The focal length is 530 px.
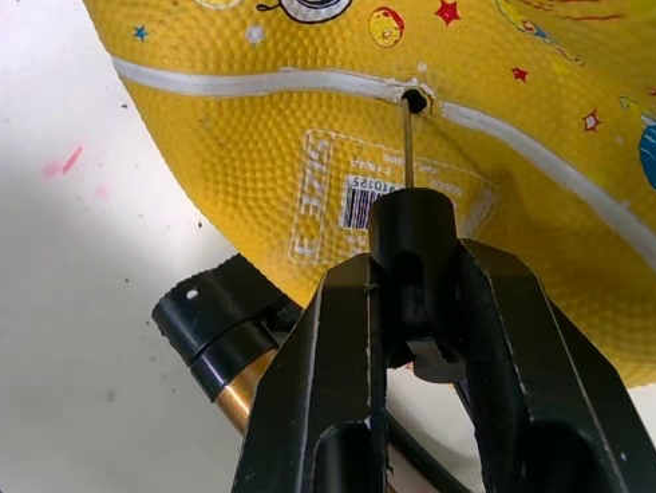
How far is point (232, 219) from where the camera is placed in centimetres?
13.7

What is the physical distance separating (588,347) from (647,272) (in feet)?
0.082

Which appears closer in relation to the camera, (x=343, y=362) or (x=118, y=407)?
(x=343, y=362)

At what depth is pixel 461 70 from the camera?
0.109 meters

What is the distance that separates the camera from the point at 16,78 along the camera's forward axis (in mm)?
240

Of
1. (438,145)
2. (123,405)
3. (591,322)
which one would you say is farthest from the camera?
(123,405)

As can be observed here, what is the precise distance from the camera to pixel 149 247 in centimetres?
21.7

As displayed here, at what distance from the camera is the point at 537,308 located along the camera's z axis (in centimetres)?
7.7

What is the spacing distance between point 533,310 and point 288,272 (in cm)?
7.2

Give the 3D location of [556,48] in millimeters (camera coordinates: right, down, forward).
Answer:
(41, -36, 90)

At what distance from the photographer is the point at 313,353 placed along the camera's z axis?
7.1cm

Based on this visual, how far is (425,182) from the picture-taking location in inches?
4.98

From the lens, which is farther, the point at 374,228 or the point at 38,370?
the point at 38,370

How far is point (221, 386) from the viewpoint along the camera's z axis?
191mm

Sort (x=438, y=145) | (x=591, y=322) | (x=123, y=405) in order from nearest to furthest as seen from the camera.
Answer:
1. (x=591, y=322)
2. (x=438, y=145)
3. (x=123, y=405)

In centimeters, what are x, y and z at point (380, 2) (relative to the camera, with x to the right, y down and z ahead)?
(1.1, -5.2, 10.9)

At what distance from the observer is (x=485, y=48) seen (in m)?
0.102

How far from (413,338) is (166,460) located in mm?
157

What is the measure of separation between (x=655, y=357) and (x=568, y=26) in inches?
2.37

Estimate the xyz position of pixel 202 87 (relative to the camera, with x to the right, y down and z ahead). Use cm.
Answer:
(-2.8, -3.6, 11.9)

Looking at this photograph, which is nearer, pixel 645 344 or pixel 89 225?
pixel 645 344

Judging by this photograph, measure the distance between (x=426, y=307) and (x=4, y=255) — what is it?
21.5 centimetres
